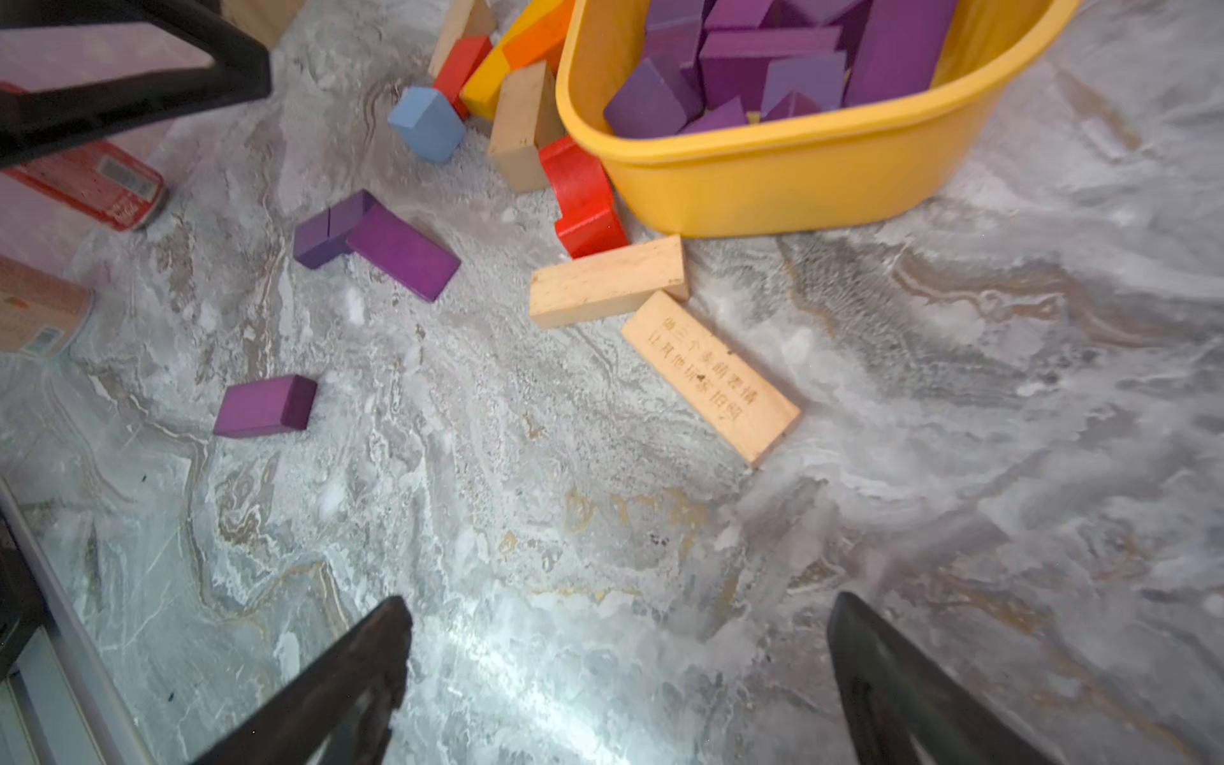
The purple brick @ (265, 407) is approximately 1.3 in in width.
In this photo, of the purple cube @ (656, 102) and the shallow yellow-orange plastic storage bin @ (839, 168), the more distant one is the purple cube.
